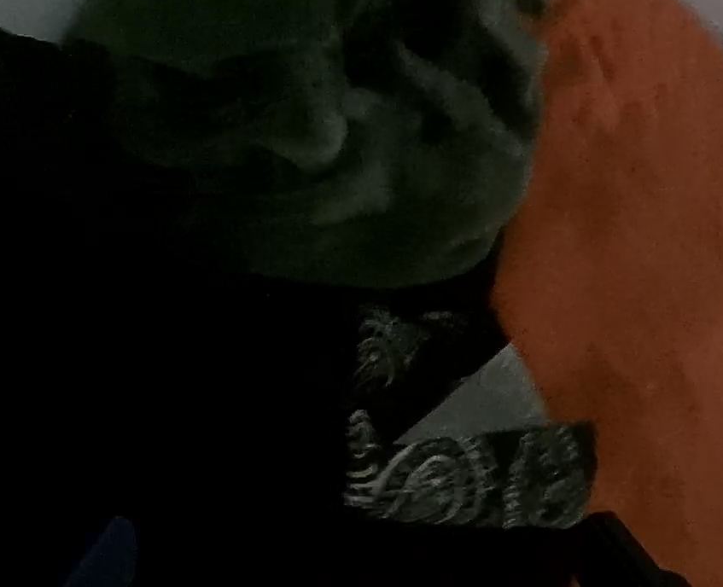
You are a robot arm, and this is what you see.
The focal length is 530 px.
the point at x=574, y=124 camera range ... 426 mm.
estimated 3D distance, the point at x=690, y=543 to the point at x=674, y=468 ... 49 mm.
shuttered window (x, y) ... Shuttered window not found.
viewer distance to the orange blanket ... 372 mm.
